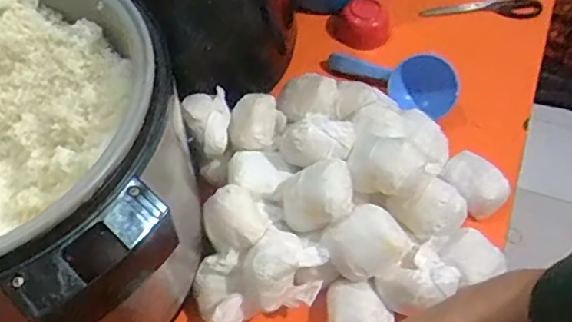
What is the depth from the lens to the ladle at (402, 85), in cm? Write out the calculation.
Opposite edges: (329, 55), (455, 103)
True size parallel to the image plane: about 19.7 cm
Size in the image = sqrt((455 - 329)^2 + (103 - 55)^2) = 135 px
Focal length: about 570 px
Depth = focal length * true size / size in the image = 570 * 19.7 / 135 = 83.2 cm
